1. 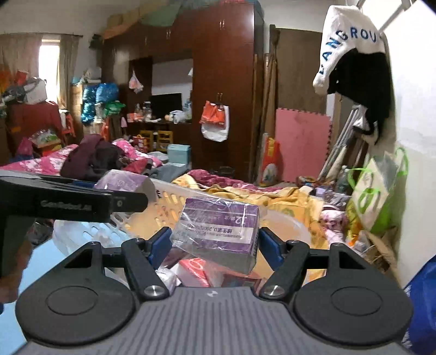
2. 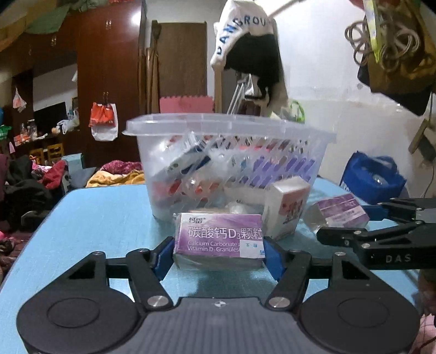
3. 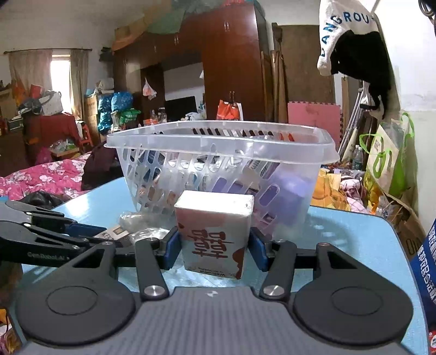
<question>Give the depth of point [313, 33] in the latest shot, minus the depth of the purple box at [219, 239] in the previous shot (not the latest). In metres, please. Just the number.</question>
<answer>1.9</answer>
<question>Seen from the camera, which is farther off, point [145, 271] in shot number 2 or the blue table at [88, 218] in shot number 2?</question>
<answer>blue table at [88, 218] in shot number 2</answer>
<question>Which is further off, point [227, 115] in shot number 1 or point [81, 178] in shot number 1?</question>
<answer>point [227, 115] in shot number 1</answer>
